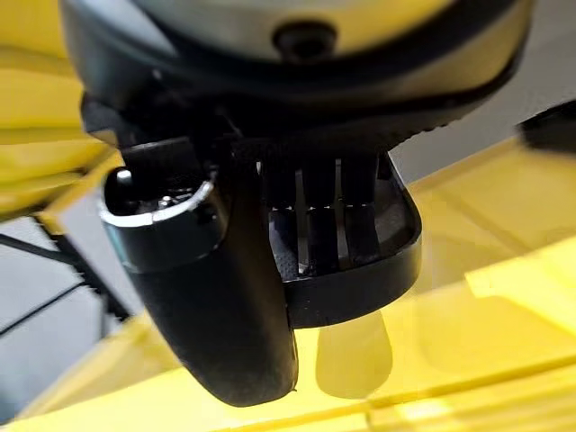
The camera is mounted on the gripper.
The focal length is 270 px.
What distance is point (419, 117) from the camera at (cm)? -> 5.9 centimetres
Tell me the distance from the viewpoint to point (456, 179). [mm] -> 394 millimetres
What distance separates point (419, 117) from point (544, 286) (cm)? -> 19.3 centimetres
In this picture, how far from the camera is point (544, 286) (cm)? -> 17.7 centimetres
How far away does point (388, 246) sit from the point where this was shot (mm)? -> 103 millimetres
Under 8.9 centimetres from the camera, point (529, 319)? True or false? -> false
